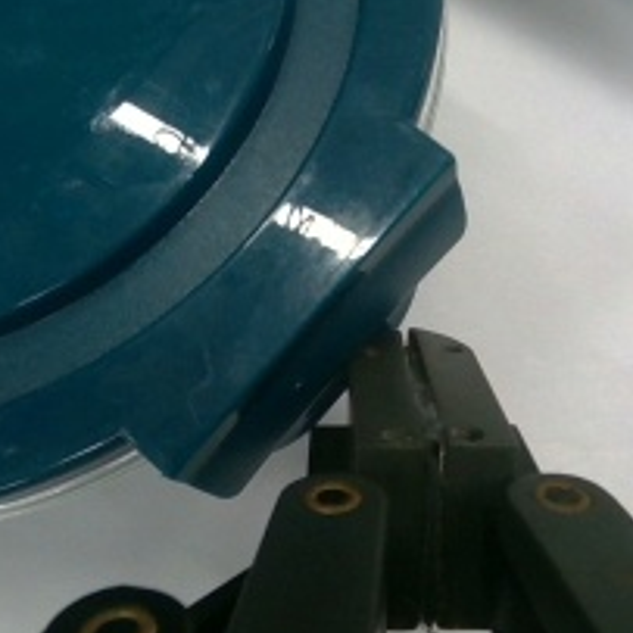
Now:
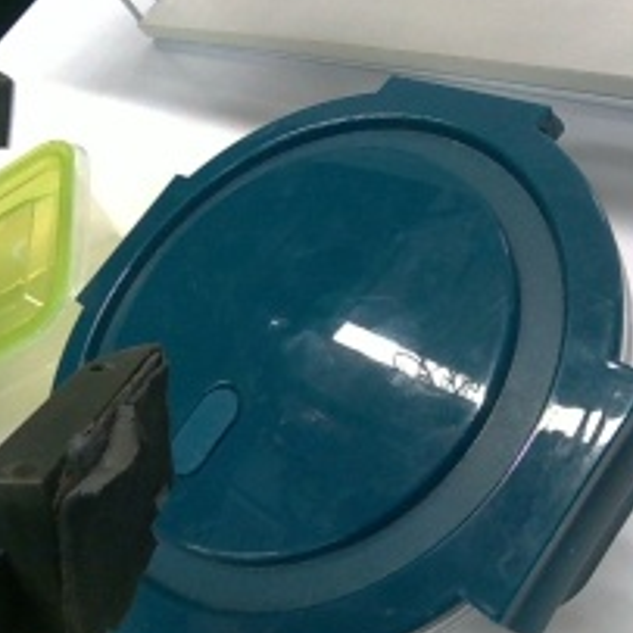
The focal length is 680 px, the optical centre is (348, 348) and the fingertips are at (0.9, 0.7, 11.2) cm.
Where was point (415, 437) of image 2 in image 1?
[98, 192]
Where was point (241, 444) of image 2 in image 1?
out of view
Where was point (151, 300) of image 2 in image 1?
out of view
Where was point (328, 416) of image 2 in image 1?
out of view
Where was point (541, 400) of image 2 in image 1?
[293, 167]
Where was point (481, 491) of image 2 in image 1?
[184, 285]
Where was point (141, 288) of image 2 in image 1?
out of view
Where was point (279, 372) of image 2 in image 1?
out of view
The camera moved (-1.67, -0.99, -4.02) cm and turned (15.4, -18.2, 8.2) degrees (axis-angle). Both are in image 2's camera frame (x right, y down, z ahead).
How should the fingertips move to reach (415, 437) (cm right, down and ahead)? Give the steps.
Same point in image 1: (98, 192)
Lens distortion: small
Corrected for the turn = (98, 192) rotated by (-15.4, 18.2, -8.2) degrees = (322, 401)
Shift in x = 322 - 415 = -93 px
Pixels from centre = 322 - 348 = -26 px
Depth = (focal length · move right - pixels from centre · move ahead) / shift = (680 · (-1.67) - (-26) · (-4.02)) / (-93) = (-1135.6 - 104.52) / (-93) = -1240.12 / (-93) = 13.3 cm
Right of the camera = (x - centre x) · depth / focal length = (415 - 348) · 13.3 / 680 = 1.3 cm
Down from the camera = (y - centre y) · depth / focal length = (437 - 348) · 13.3 / 680 = 1.7 cm
Offset = (right, down, depth) - fingertips = (1.3, 1.7, 13.3) - (0.9, 0.7, 11.2) = (0.4, 1.0, 2.1) cm
If I closed now, would that point be between the fingertips? no
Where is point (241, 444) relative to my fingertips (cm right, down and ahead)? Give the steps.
Same point in image 1: out of view, so can't triangulate
Depth by eye ≈ 14.8 cm
Right of the camera = (x - centre x) · depth / focal length = (241 - 348) · 14.8 / 680 = -2.3 cm
Down from the camera = (y - centre y) · depth / focal length = (444 - 348) · 14.8 / 680 = 2.1 cm
Offset = (right, down, depth) - fingertips = (-2.3, 2.1, 14.8) - (0.9, 0.7, 11.2) = (-3.2, 1.4, 3.6) cm
If I closed now, would that point be between the fingertips? no
